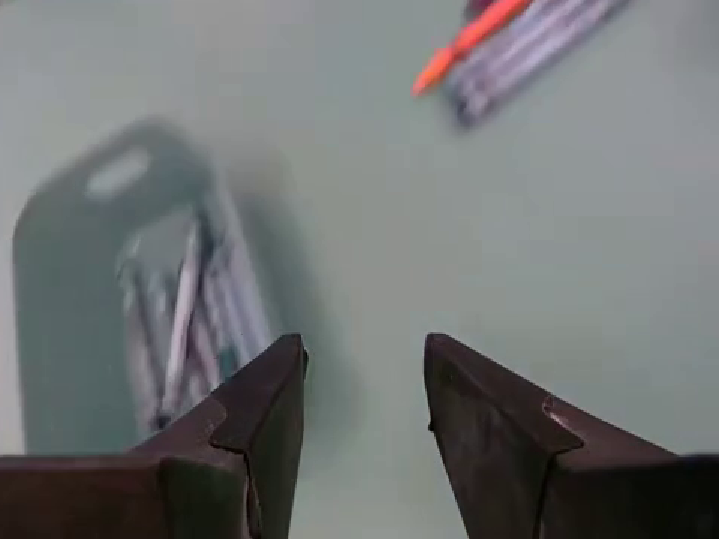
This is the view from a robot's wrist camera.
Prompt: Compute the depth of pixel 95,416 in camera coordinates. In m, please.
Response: Approx. 0.203 metres

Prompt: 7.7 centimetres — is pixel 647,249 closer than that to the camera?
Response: No

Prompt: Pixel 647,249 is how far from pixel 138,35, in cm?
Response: Approx. 31.7 centimetres

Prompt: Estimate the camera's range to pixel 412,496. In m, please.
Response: Approx. 0.179 metres

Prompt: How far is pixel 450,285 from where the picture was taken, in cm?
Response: Approx. 19.9 centimetres

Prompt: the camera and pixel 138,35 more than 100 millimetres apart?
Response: Yes

